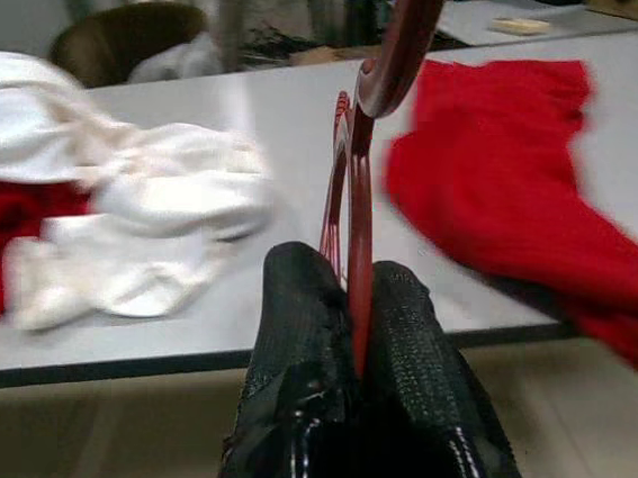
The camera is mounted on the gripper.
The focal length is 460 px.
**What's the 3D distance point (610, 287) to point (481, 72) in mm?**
Approximately 477 millimetres

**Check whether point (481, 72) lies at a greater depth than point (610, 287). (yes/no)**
Yes

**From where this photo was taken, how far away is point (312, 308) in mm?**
Approximately 67 millimetres

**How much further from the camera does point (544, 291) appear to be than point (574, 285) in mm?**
Approximately 40 millimetres

